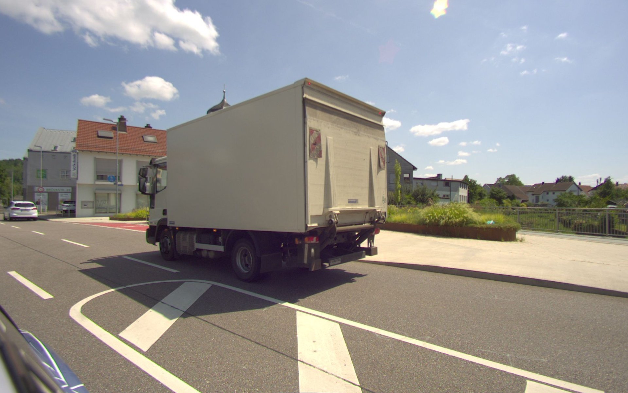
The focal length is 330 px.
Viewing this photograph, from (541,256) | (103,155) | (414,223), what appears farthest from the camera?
(103,155)

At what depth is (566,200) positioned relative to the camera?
74.0 m

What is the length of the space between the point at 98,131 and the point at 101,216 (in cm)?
871

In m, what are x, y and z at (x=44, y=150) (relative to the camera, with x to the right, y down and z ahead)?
(-37.94, -6.27, 46.85)

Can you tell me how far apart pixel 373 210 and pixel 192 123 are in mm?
4277

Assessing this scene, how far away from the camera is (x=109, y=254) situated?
8.93m

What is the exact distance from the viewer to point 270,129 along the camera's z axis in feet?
16.8

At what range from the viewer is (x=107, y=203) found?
31.0 meters

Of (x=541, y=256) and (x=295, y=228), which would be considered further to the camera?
(x=541, y=256)

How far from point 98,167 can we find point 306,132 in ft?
107

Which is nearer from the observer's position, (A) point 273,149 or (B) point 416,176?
(A) point 273,149

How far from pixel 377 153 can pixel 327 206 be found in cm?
113

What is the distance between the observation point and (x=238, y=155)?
567 centimetres

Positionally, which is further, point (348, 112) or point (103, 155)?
point (103, 155)

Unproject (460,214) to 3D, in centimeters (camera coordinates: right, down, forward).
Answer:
(519, 63, 1116)

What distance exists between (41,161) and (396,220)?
57020 mm

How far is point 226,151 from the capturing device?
19.3 ft

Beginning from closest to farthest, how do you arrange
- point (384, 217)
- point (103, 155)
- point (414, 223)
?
1. point (384, 217)
2. point (414, 223)
3. point (103, 155)

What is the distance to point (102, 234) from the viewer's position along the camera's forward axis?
14.5 metres

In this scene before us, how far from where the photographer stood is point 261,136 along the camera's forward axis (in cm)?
527

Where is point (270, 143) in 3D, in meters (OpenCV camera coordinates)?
(-0.60, -0.79, 5.11)

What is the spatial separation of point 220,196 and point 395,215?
3.14 metres

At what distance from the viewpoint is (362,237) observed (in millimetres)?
4690
